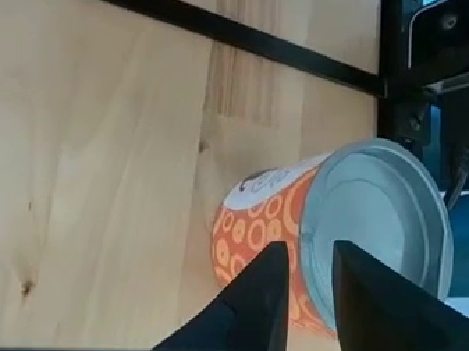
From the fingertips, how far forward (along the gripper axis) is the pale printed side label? Approx. 4.7 centimeters.
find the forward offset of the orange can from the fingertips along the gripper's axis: Approx. 2.0 centimeters.
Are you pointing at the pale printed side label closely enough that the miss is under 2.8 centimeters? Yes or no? Yes.
